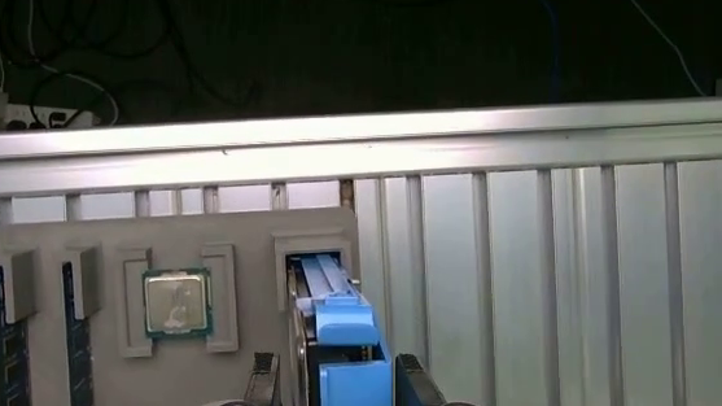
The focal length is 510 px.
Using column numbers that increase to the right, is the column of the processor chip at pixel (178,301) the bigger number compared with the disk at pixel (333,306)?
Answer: no
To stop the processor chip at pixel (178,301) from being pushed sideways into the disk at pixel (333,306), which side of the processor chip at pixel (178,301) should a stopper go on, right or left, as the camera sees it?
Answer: right
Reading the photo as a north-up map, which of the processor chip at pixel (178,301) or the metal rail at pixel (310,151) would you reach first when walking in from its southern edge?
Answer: the processor chip
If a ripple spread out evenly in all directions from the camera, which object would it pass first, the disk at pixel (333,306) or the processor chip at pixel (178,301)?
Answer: the disk
